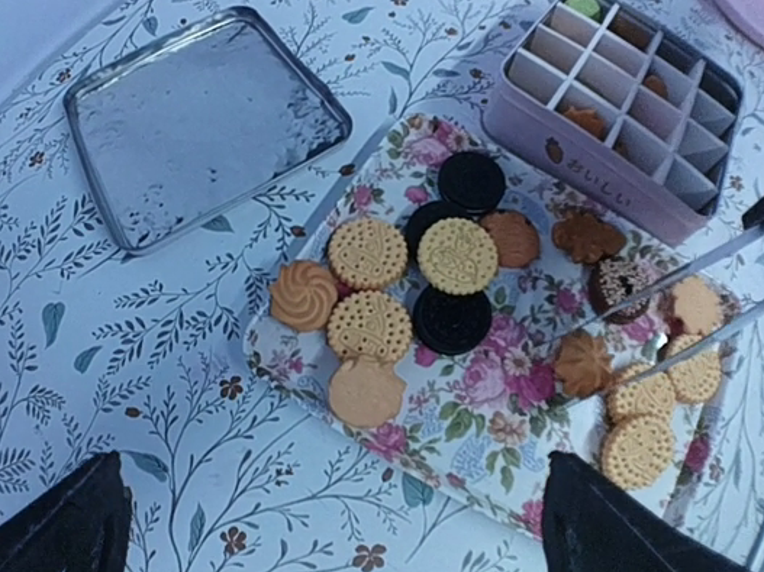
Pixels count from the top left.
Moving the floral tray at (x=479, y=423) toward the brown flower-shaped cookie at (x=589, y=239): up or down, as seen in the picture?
Up
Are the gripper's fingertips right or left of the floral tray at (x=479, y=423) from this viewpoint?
Left
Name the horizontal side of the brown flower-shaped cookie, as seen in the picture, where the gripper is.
Left
